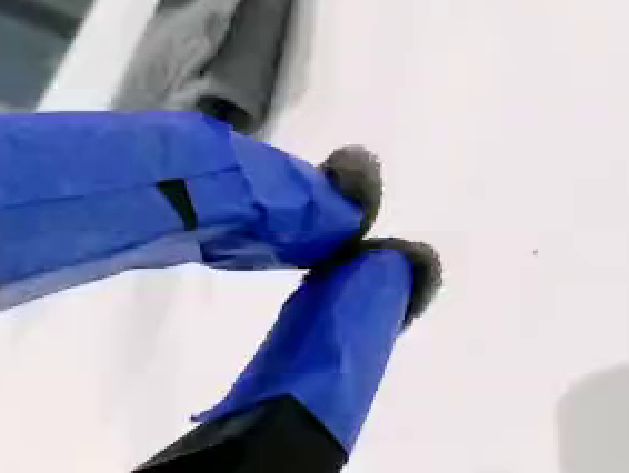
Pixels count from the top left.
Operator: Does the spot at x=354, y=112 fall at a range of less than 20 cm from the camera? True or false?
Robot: false
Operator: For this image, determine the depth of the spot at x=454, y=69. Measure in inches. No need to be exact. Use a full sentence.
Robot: The estimated depth of the spot at x=454, y=69 from the camera is 9 in.
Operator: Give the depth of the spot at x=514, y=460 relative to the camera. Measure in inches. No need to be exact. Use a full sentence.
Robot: The range from the camera to the spot at x=514, y=460 is 7 in.
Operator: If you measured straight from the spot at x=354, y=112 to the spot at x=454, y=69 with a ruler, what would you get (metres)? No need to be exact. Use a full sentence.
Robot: Between the spot at x=354, y=112 and the spot at x=454, y=69, the distance is 0.05 m.
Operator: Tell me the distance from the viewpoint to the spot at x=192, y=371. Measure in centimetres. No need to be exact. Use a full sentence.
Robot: From the lens, the spot at x=192, y=371 is about 31 cm away.
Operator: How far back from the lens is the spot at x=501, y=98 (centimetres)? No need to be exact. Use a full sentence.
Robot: Looking through the camera, the spot at x=501, y=98 is about 21 cm away.
